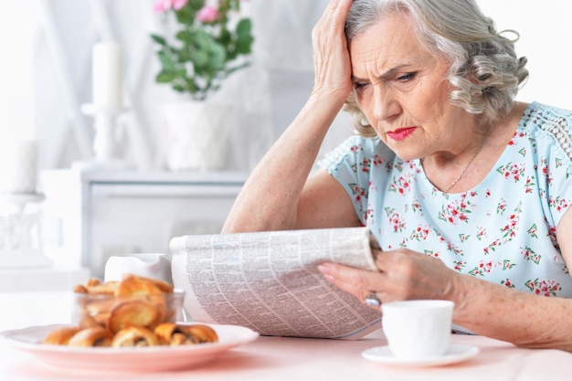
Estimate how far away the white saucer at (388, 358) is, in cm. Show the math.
Edge pixels: (361, 356), (479, 352)
Real size: about 13.5 cm
Apparent size = sqrt((479 - 361)^2 + (356 - 352)^2) = 118 px
Focal length: about 1330 px
Depth = focal length * real size / apparent size = 1330 * 13.5 / 118 = 152.2 cm
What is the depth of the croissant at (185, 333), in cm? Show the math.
Edge pixels: (154, 333), (217, 334)
Real size: about 7.0 cm
Apparent size = sqrt((217 - 154)^2 + (334 - 333)^2) = 63 px
Depth = focal length * real size / apparent size = 1330 * 7.0 / 63 = 147.8 cm
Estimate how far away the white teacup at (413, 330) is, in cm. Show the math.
Edge pixels: (382, 330), (451, 330)
Real size: about 7.7 cm
Apparent size = 451 - 382 = 69 px
Depth = focal length * real size / apparent size = 1330 * 7.7 / 69 = 148.4 cm
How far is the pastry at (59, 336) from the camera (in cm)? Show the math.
Edge pixels: (43, 343), (80, 328)
Real size: about 4.5 cm
Apparent size = sqrt((80 - 43)^2 + (343 - 328)^2) = 40 px
Depth = focal length * real size / apparent size = 1330 * 4.5 / 40 = 149.6 cm
